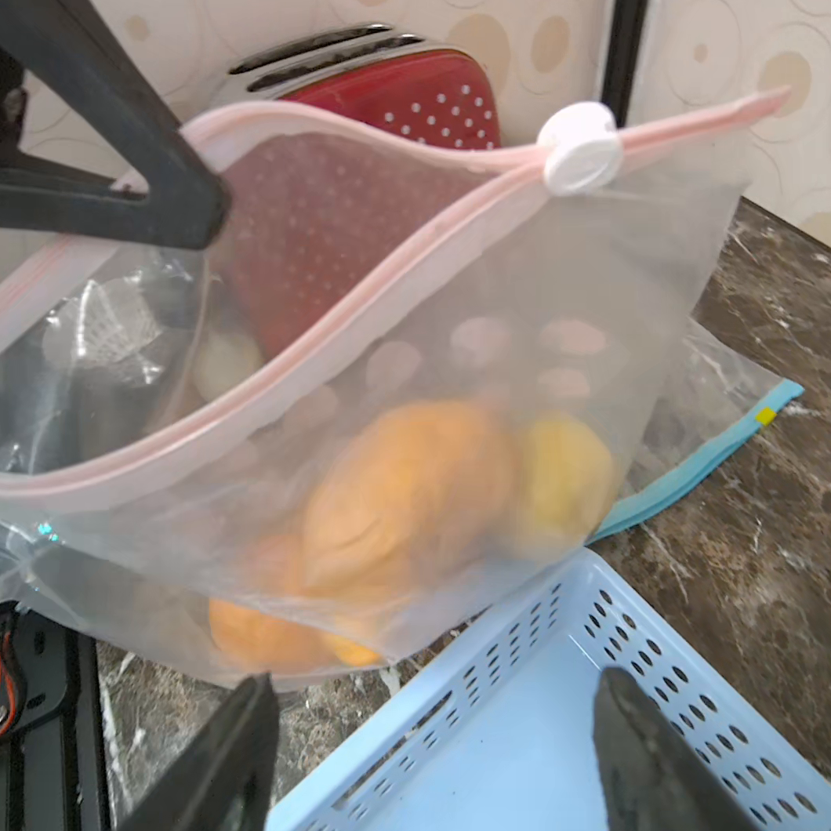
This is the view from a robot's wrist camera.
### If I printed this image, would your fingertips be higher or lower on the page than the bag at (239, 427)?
lower

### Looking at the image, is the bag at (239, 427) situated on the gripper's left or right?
left

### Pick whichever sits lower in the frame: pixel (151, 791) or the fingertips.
pixel (151, 791)

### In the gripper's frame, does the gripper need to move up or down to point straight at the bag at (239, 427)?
up

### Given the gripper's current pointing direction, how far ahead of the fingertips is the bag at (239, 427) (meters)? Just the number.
0.048

